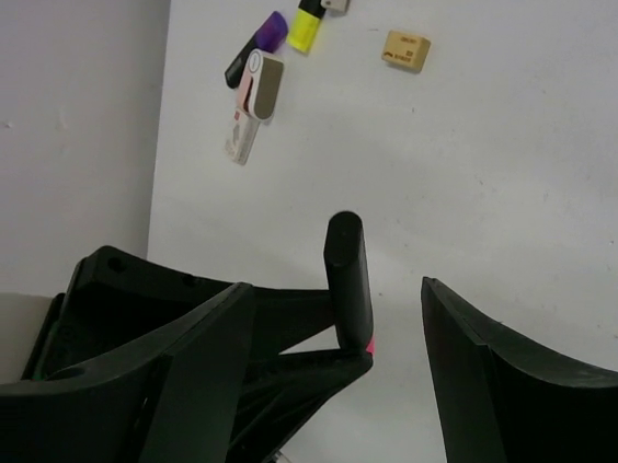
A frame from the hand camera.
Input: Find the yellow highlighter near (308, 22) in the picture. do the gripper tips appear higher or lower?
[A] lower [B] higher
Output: [A]
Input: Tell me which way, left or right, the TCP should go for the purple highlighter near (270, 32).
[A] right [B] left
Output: [B]
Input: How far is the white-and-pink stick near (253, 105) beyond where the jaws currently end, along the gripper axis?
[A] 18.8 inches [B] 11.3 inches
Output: [B]
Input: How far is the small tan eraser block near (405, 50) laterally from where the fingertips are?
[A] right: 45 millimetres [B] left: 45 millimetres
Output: [A]
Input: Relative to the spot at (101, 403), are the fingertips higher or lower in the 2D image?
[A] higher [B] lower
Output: [A]
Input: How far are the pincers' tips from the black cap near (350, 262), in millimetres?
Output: 11 millimetres
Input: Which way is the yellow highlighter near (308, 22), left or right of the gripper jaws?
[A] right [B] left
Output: [B]
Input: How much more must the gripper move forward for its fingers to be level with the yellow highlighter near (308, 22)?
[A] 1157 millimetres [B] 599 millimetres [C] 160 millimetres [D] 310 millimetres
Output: [D]
